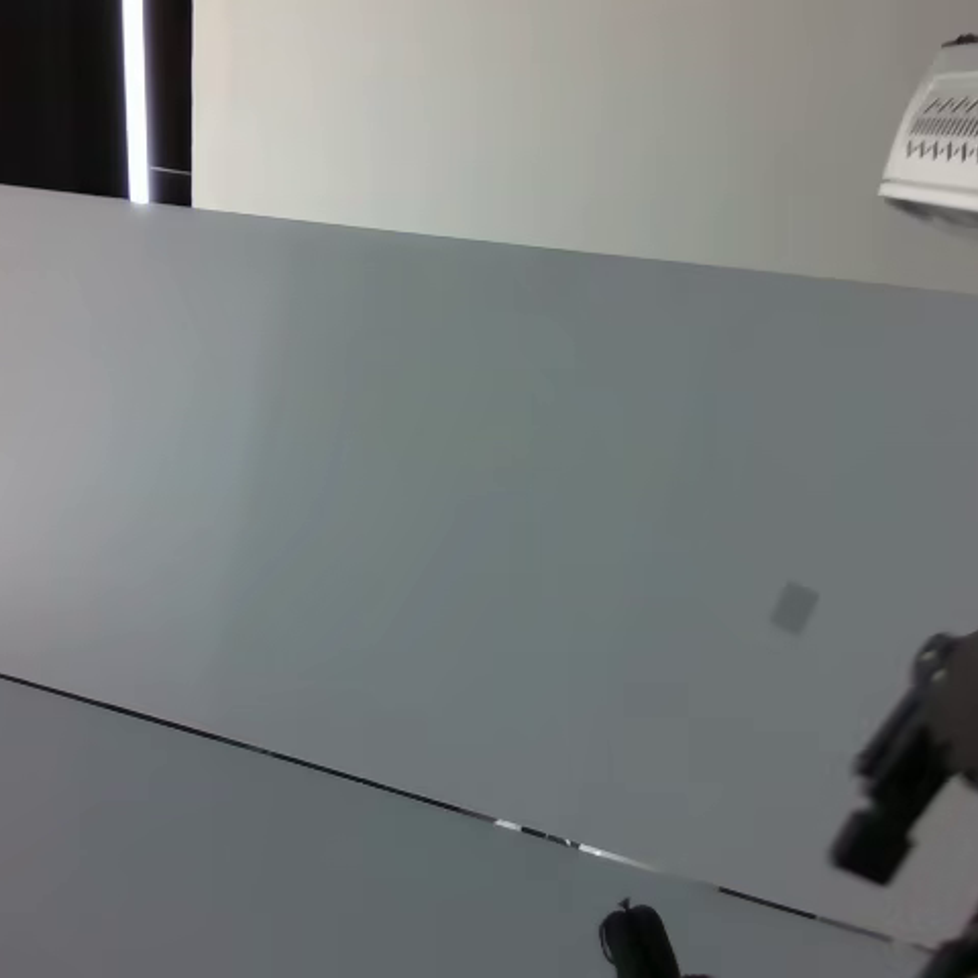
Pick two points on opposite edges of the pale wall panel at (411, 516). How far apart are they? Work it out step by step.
Real span ≈ 38.9 cm
Edge pixels: (381, 784), (443, 239)
Span in pixels = √((443 − 381)² + (784 − 239)²) = 549 px
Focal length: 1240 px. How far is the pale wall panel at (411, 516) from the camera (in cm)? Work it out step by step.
Depth = focal length × real span ÷ span in pixels = 1240 × 38.9 ÷ 549 = 87.9 cm
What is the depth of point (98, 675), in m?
0.98
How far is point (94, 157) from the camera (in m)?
3.54
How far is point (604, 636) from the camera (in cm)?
82.0
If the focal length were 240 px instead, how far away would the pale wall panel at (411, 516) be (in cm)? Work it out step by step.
Depth = focal length × real span ÷ span in pixels = 240 × 38.9 ÷ 549 = 17.0 cm
